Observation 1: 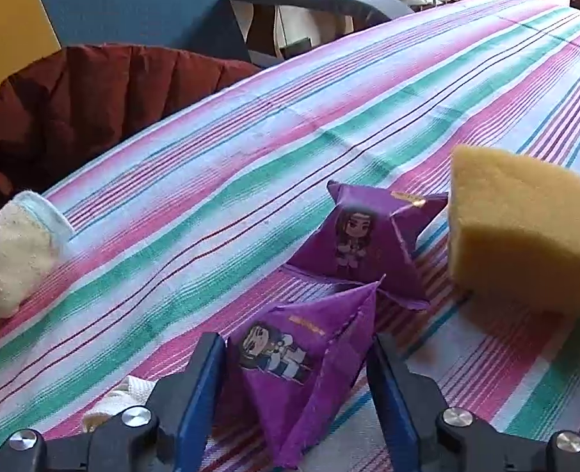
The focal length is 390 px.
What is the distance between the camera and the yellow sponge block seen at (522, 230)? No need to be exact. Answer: About 0.12 m
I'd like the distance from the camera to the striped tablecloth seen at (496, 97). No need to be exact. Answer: About 0.25 m
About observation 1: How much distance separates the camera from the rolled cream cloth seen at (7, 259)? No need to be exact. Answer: About 0.16 m
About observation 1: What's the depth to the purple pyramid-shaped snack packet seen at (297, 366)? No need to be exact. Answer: About 0.11 m
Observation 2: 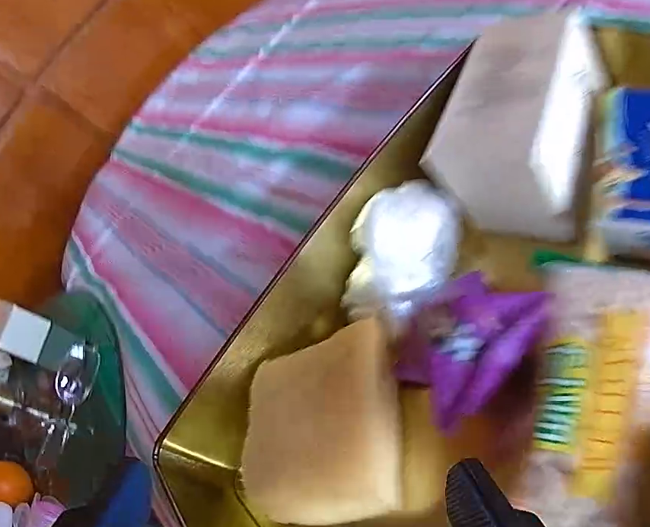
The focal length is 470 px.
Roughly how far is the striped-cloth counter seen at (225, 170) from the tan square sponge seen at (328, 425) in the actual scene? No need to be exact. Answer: About 0.27 m
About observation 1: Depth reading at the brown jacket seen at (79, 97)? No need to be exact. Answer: About 0.37 m
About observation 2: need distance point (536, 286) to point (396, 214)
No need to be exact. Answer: About 0.06 m
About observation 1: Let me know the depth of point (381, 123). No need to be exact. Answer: About 0.24 m
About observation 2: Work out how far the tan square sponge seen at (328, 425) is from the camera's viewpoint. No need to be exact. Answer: About 0.16 m
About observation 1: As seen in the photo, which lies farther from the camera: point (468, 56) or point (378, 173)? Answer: Point (468, 56)
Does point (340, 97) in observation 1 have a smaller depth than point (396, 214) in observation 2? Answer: No
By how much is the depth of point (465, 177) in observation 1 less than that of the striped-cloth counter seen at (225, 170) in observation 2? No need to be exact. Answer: 0.23 m
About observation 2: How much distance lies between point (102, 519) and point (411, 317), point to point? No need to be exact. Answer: About 0.13 m
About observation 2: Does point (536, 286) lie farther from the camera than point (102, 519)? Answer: Yes
